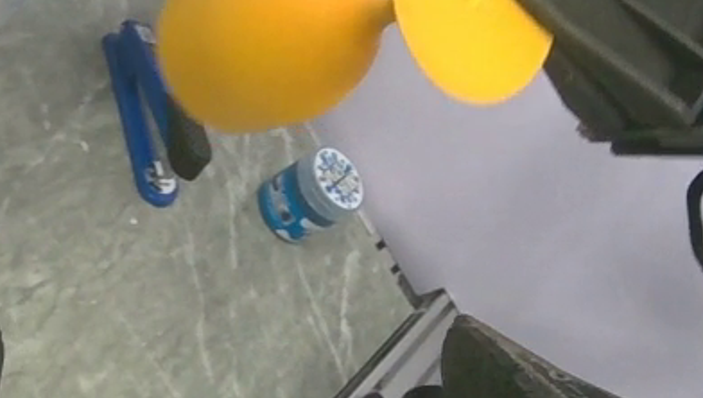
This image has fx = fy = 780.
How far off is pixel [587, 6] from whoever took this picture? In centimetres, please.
27.4
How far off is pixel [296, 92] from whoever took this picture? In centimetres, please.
32.3
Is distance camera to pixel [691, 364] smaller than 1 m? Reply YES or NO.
YES
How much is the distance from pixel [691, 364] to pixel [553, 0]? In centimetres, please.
57.5
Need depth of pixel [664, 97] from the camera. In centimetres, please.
27.5
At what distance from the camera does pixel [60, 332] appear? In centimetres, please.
48.4
